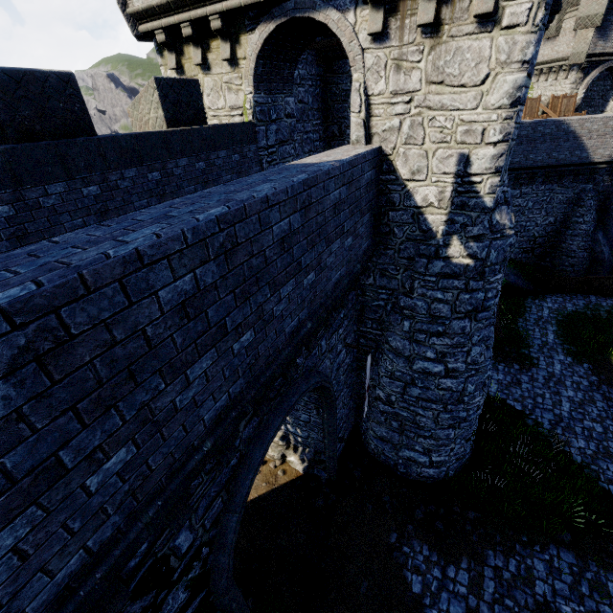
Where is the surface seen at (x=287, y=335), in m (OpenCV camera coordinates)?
(-0.31, 0.49, 5.14)

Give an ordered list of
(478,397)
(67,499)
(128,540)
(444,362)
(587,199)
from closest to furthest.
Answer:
(67,499) < (128,540) < (444,362) < (478,397) < (587,199)

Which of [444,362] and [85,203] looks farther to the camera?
[444,362]

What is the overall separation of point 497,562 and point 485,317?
294 inches

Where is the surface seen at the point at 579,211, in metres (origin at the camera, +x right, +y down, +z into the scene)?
(19.08, -6.65, 21.39)

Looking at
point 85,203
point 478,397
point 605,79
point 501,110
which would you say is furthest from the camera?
point 605,79

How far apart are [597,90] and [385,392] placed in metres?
30.3

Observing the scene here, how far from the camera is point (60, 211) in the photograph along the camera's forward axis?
16.4 feet

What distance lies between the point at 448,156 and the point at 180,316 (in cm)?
695

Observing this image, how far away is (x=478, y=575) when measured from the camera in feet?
29.6

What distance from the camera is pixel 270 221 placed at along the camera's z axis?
4031 millimetres

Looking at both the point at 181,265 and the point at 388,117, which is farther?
the point at 388,117

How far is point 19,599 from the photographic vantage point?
2234 millimetres

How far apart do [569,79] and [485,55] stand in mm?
23975

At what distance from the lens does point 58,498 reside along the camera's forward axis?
234cm

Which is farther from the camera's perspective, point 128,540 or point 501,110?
point 501,110

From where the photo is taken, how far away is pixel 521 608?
8375 mm

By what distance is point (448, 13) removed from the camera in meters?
5.85

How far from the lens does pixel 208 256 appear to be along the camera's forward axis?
3184 mm

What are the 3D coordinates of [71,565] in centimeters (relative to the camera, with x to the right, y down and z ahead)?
(-195, 215, 254)

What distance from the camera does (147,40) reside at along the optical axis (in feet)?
30.1

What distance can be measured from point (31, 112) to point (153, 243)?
15.3 ft

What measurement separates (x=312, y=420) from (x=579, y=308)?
19669mm
